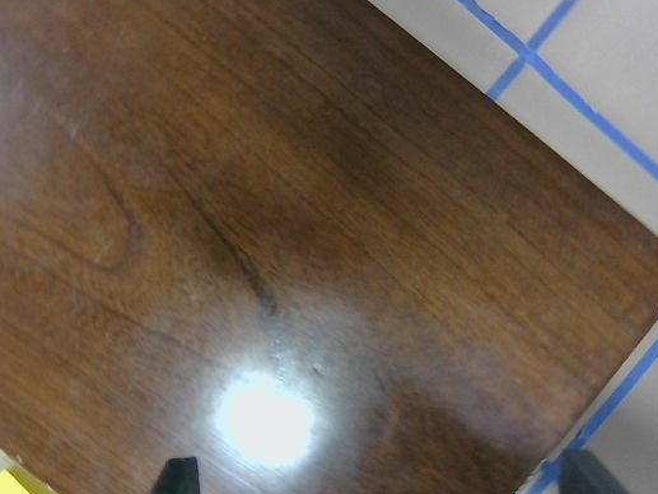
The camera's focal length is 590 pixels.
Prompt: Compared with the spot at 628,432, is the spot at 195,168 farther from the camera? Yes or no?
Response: no

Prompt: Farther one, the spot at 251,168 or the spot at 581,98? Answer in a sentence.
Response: Of the two, the spot at 251,168 and the spot at 581,98, the farther is the spot at 581,98.

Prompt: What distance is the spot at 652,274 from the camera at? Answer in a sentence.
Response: From the viewpoint of this photo, the spot at 652,274 is 26.8 cm away.

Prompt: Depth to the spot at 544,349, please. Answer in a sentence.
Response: The spot at 544,349 sits 26.7 cm from the camera.

